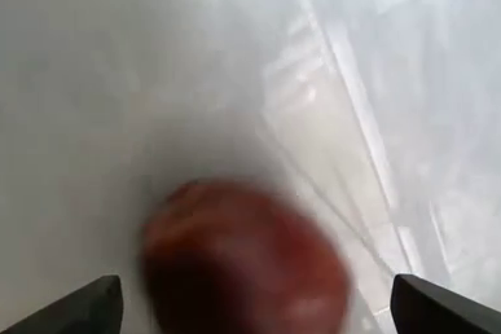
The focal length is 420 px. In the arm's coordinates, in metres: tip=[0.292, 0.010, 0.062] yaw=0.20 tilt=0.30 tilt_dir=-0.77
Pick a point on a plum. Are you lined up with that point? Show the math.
Plum: pixel (245, 306)
Going straight down, the gripper lands at: (240, 241)
Offset right in the image ~ 0.001 m
Offset up in the image ~ -0.017 m
Image right, in the arm's axes = (cos(yaw), sin(yaw)) = (cos(0.20), sin(0.20)) = (0.980, 0.199)
Image up, in the arm's axes = (-sin(yaw), cos(yaw)) = (-0.199, 0.980)
Move = offset right * image right + offset up * image up = 0.001 * (0.980, 0.199) + (-0.017) * (-0.199, 0.980) = (0.004, -0.016) m
Goal = tip + move = (0.292, 0.010) + (0.004, -0.016) = (0.296, -0.006) m
Length of the move = sqrt(0.004**2 + (-0.016)**2) = 0.016 m
Lined up (within 0.02 m)? 0.016 < 0.02, so yes
